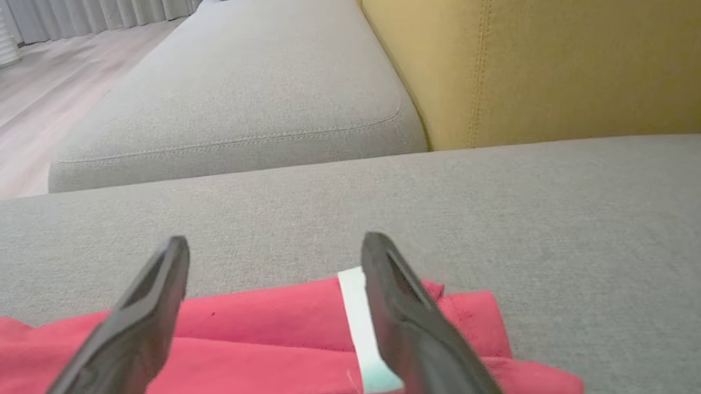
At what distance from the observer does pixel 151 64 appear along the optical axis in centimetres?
81.6

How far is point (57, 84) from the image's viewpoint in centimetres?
212.8

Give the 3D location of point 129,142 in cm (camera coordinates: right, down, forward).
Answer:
(-30.9, -7.8, 56.3)

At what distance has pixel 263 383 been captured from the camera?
6.54 inches

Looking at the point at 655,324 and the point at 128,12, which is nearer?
the point at 655,324

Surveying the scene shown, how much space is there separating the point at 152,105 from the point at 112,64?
2155 millimetres

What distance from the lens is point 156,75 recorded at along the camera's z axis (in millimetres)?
732

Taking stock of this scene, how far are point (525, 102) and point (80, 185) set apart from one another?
1.870 feet

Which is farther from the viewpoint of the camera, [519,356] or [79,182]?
[79,182]

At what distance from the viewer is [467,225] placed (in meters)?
0.31

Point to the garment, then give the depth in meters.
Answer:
[252,362], 0.174 meters

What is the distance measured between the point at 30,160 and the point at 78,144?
3.450 feet

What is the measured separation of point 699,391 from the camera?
205 mm

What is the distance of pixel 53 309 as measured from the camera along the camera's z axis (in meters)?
0.25

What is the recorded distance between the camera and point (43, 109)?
1795mm

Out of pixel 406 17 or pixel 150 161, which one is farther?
pixel 406 17

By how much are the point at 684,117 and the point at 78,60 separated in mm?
3027

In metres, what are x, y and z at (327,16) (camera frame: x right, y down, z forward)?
(-0.057, -0.424, 1.031)
